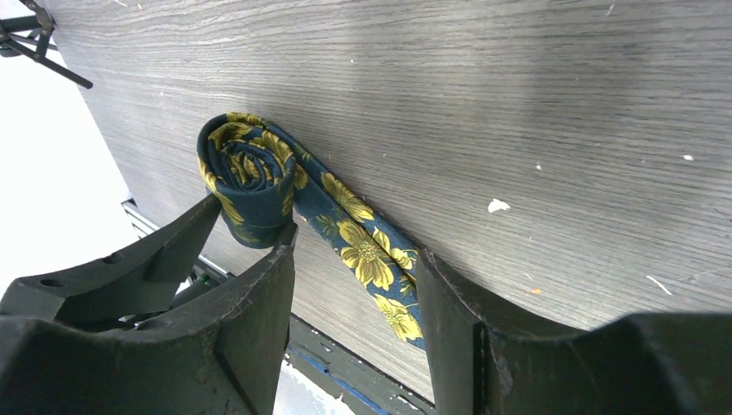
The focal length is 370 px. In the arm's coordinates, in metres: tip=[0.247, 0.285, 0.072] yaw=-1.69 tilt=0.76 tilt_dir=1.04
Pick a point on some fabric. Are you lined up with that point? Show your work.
Fabric: at (262, 175)
Spot straight below the gripper: (434, 196)
Error right in the image: about -0.100 m
Error up in the image: about -0.010 m (measured in the arm's xy plane; from this camera angle, the point appears above the landing spot)
Image right, in the arm's axes = (cos(yaw), sin(yaw)) = (cos(-1.69), sin(-1.69)) = (-0.119, -0.993)
Image up, in the arm's axes = (-sin(yaw), cos(yaw)) = (0.993, -0.119)
Move = error right * image right + error up * image up = -0.100 * (-0.119, -0.993) + (-0.010) * (0.993, -0.119) = (0.002, 0.100) m
Target = tip + move = (0.247, 0.285) + (0.002, 0.100) = (0.249, 0.385) m
Distance to move = sqrt(0.002^2 + 0.100^2) = 0.100 m
Lined up (within 0.02 m)? 0.100 >= 0.02, so no
